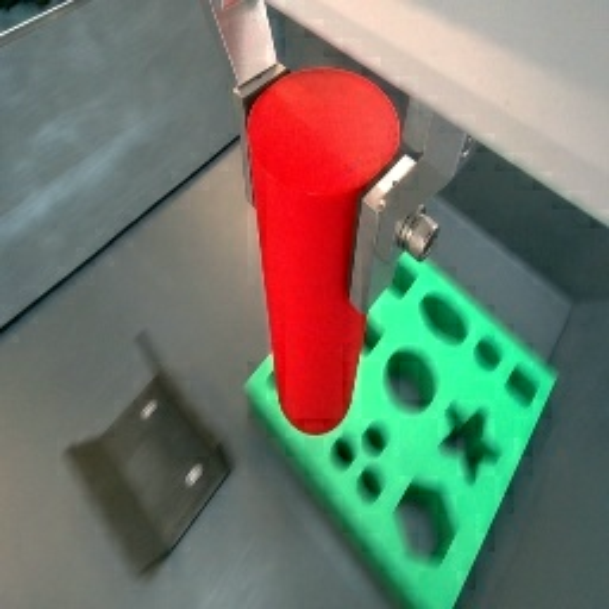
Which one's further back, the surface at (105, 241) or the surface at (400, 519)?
The surface at (105, 241)
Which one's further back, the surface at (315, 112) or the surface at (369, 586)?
The surface at (369, 586)
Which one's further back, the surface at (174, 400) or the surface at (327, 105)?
The surface at (174, 400)
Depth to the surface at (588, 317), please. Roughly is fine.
45cm
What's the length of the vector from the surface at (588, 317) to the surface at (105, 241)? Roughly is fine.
62cm
